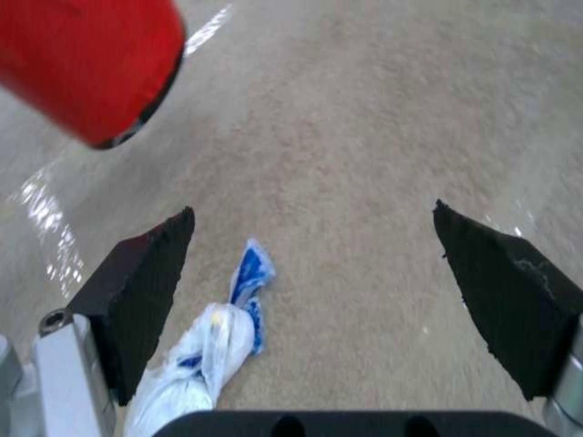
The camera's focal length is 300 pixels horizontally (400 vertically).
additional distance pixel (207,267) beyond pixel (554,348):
12 inches.
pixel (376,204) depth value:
14 inches.
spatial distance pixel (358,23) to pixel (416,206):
12 inches.
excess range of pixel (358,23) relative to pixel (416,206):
7 inches.
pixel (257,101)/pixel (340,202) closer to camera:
Pixel (340,202).
